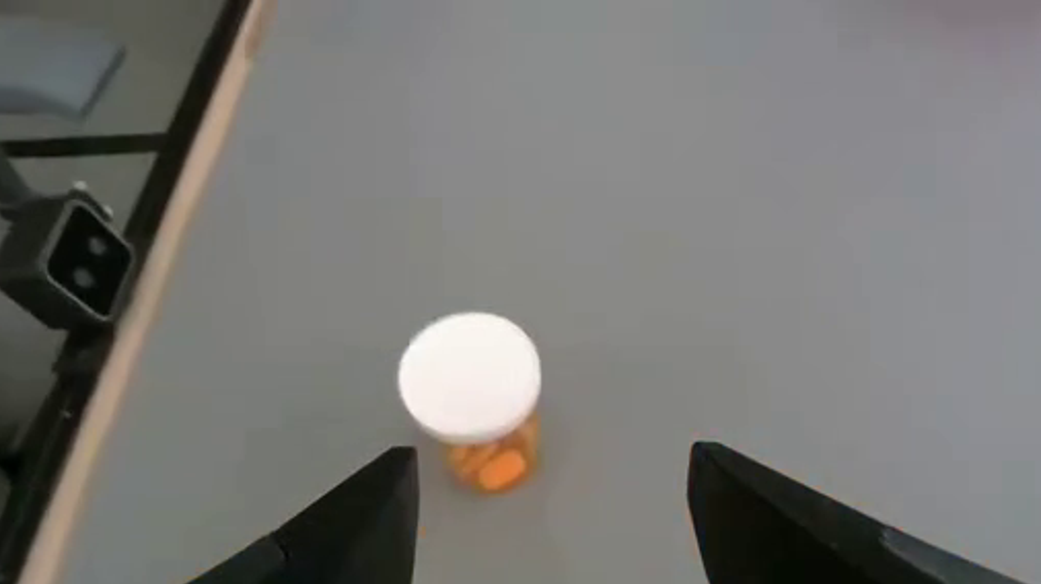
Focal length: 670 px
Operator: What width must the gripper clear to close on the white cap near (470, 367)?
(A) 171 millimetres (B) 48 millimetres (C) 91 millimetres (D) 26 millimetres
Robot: (B) 48 millimetres
